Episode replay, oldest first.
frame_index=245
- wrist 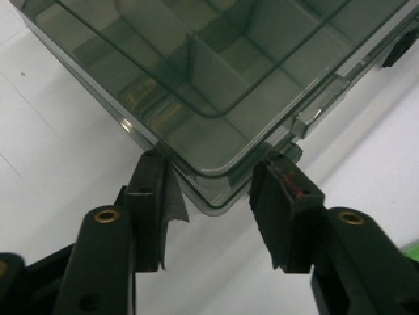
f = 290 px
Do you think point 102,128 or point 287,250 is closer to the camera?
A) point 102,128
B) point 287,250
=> B
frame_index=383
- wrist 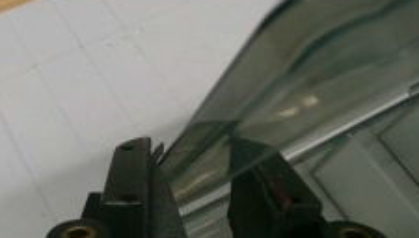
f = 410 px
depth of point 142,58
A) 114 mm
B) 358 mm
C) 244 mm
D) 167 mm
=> C
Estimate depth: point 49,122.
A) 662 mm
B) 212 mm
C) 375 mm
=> B
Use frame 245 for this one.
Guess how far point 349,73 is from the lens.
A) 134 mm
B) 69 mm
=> A
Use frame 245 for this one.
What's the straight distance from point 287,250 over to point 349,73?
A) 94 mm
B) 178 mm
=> A
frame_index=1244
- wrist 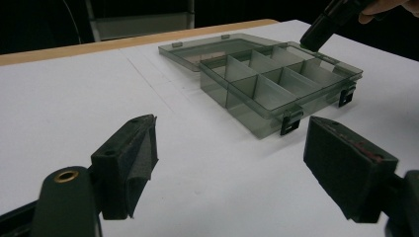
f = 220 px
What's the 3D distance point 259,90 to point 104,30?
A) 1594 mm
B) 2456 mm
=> A
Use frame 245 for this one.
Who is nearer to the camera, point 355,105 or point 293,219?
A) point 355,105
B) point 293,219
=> B
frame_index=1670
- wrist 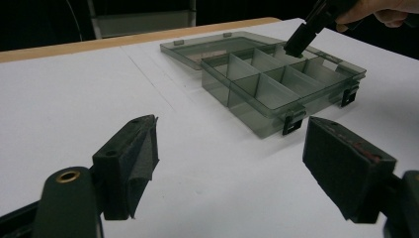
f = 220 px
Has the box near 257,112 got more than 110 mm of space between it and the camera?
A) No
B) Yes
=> B
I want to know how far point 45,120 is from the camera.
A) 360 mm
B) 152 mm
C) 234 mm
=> C
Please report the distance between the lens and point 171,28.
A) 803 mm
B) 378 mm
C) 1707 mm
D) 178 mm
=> C
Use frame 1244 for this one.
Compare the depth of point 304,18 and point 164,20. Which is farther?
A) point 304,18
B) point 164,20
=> B
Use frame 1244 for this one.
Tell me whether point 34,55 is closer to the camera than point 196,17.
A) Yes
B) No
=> A
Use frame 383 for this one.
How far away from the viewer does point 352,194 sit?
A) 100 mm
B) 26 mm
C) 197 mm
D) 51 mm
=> C
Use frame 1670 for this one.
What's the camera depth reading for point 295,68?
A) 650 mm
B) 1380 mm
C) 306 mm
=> C
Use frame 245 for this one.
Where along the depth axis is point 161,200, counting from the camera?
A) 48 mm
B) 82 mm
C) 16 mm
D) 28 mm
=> B
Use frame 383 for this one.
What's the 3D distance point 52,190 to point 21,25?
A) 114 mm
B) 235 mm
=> A
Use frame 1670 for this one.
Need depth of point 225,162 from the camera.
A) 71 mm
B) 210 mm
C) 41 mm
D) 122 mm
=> B
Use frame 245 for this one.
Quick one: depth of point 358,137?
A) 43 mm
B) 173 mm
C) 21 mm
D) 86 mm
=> B
